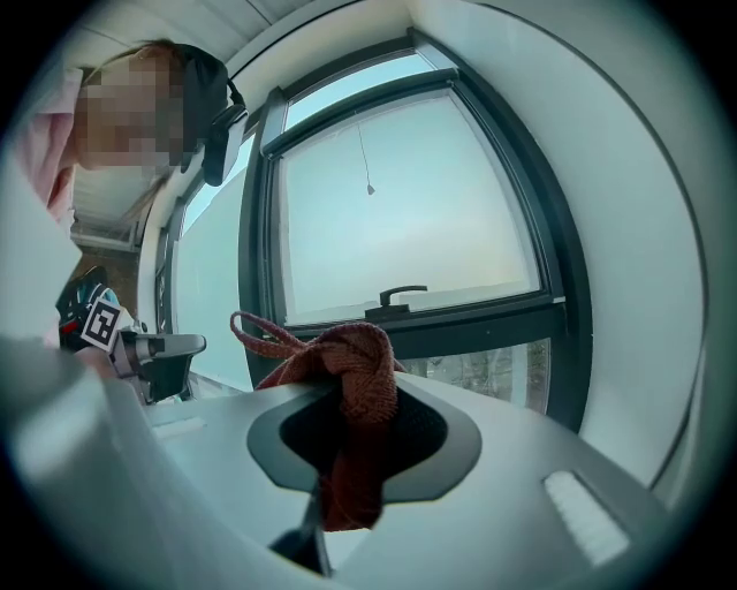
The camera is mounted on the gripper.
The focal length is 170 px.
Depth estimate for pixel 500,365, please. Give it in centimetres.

Depth: 37.5 centimetres.

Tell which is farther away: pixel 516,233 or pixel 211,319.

It's pixel 211,319.

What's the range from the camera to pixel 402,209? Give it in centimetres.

Estimated at 47.9 centimetres.

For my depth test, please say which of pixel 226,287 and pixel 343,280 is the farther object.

Pixel 226,287, by depth.

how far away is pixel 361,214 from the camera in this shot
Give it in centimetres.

About 52.6 centimetres from the camera.

